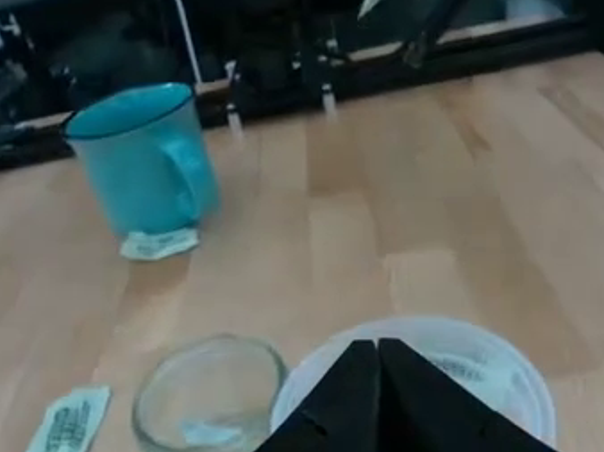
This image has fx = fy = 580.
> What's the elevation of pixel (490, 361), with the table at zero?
45 millimeters
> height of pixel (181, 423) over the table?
17 millimeters
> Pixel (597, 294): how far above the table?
0 millimeters
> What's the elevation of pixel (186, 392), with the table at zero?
21 millimeters
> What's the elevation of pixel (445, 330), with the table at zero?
52 millimeters
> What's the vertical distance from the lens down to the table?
234 millimeters
